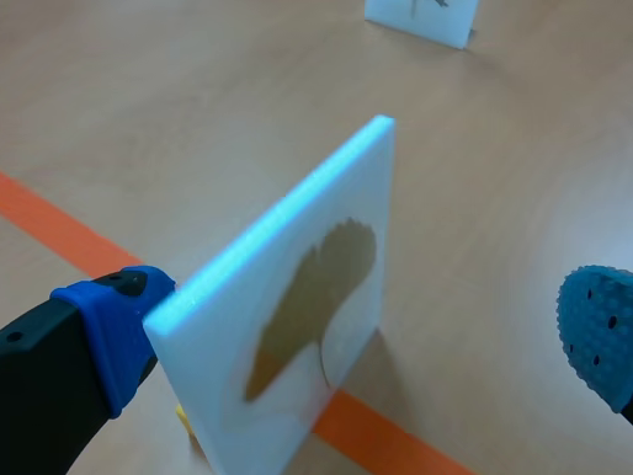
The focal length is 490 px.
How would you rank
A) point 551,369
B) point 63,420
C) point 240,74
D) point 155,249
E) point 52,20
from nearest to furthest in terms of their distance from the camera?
point 63,420 → point 551,369 → point 155,249 → point 240,74 → point 52,20

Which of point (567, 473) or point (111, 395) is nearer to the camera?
point (111, 395)

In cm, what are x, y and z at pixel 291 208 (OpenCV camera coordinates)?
(-0.5, -0.6, 10.5)

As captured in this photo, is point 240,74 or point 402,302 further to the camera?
point 240,74

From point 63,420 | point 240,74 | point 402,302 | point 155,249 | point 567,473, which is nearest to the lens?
point 63,420

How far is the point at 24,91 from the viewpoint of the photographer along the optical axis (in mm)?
325

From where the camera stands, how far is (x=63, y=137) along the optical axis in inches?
11.39

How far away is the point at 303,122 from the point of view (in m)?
0.292

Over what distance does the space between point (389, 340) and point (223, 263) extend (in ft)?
0.377

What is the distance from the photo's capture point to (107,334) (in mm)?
88

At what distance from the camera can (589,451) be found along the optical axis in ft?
0.521

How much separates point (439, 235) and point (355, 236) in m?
0.103

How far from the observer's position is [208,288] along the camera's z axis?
0.088 metres

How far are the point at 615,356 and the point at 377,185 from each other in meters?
0.073

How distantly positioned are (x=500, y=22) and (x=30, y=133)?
0.337 meters

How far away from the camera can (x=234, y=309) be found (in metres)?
0.097

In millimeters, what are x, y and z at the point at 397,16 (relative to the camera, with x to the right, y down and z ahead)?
(61, -167, 374)

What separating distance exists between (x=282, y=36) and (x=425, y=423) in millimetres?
299

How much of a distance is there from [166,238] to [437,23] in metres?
0.254

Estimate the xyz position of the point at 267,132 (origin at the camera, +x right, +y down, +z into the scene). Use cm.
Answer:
(-2.8, -6.1, 28.7)

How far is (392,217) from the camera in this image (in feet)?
0.780

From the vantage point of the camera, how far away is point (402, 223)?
234 millimetres
